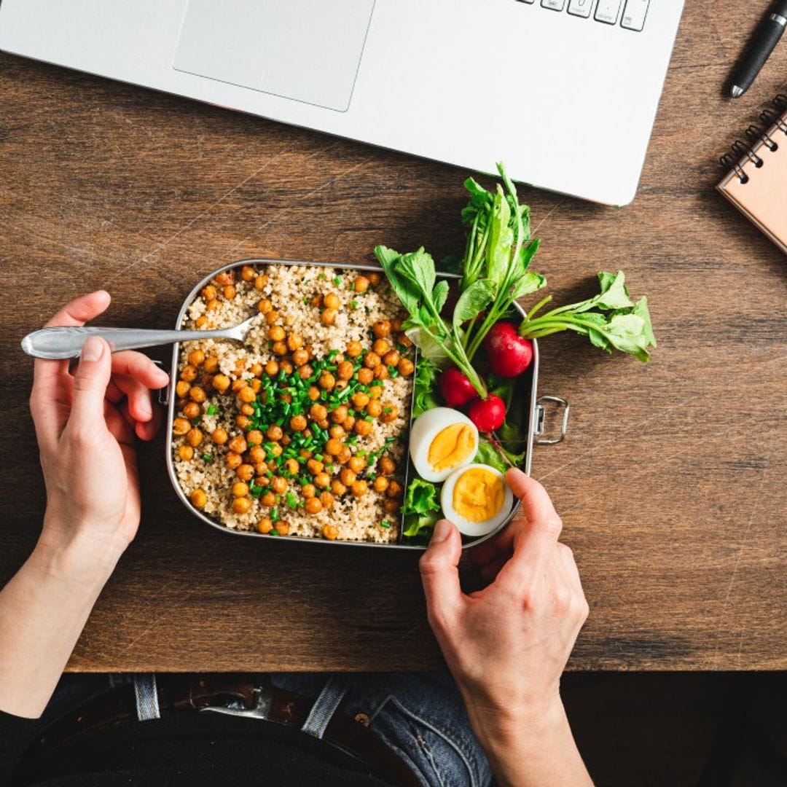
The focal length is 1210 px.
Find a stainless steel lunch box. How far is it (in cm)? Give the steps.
Pixel: (529, 388)
Opposite edges: (167, 397), (563, 435)
Apparent span = √((563 - 167)² + (435 - 397)²) = 398 px
Real span ≈ 23.0 cm
Depth = focal length × real span / apparent span = 1210 × 23.0 / 398 = 69.9 cm
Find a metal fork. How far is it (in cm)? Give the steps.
Pixel: (119, 338)
Opposite edges: (22, 345), (251, 326)
Apparent span = √((251 - 22)² + (345 - 326)²) = 230 px
Real span ≈ 12.6 cm
Depth = focal length × real span / apparent span = 1210 × 12.6 / 230 = 66.3 cm
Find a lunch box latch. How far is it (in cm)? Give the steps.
Pixel: (542, 419)
Opposite edges: (549, 444), (551, 396)
Apparent span = √((551 - 549)² + (444 - 396)²) = 48 px
Real span ≈ 2.9 cm
Depth = focal length × real span / apparent span = 1210 × 2.9 / 48 = 73.1 cm
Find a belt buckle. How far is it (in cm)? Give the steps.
Pixel: (246, 711)
Opposite edges: (200, 712), (272, 701)
Apparent span = √((272 - 200)² + (712 - 701)²) = 73 px
Real span ≈ 4.5 cm
Depth = focal length × real span / apparent span = 1210 × 4.5 / 73 = 74.6 cm
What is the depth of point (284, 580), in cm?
71.2
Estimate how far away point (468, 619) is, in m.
0.669
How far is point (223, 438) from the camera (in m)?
0.676
